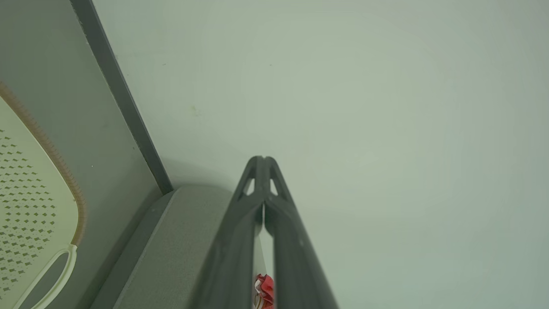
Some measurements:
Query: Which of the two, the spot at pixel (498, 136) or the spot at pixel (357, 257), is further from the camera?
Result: The spot at pixel (357, 257)
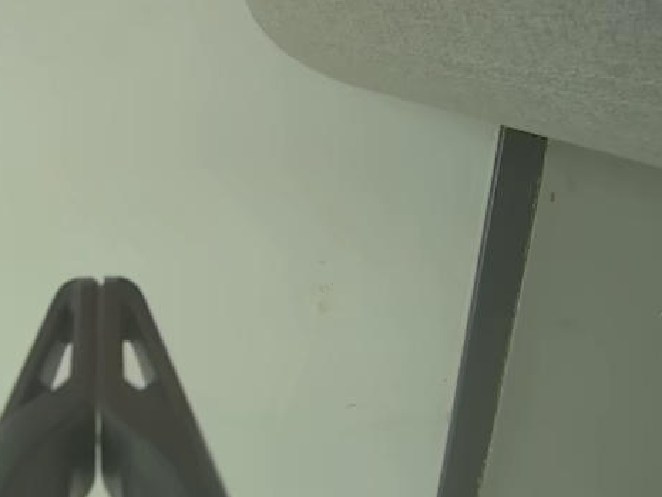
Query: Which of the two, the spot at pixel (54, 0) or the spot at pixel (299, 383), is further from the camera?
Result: The spot at pixel (299, 383)
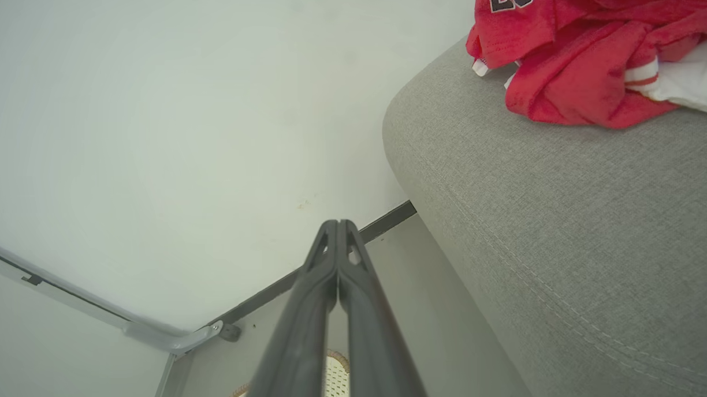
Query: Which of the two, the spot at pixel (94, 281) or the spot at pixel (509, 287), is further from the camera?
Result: The spot at pixel (94, 281)
